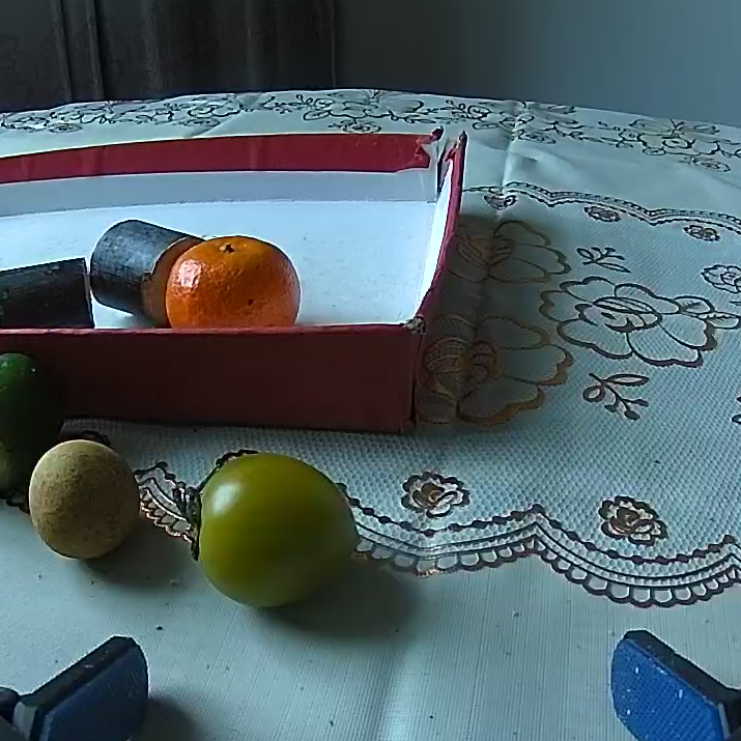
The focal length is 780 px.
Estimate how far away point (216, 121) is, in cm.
51.4
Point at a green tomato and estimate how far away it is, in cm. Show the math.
Pixel: (275, 532)
Endpoints: (195, 530), (354, 530)
Size in pixels = 354 - 195 = 159 px
True size ~ 3.4 cm
Distance = focal length * true size / size in pixels = 780 * 3.4 / 159 = 16.7 cm
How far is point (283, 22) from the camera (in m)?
1.16
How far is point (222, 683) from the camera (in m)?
0.15
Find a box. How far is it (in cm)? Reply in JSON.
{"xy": [362, 209], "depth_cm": 34.9}
